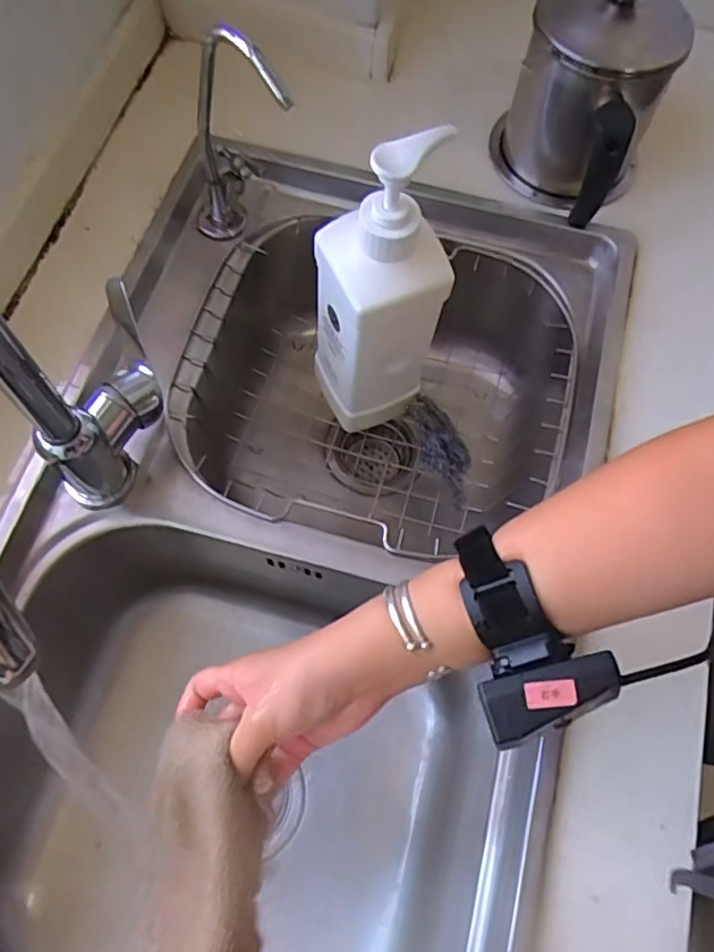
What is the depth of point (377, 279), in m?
0.458
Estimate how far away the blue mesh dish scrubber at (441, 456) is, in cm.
60.5
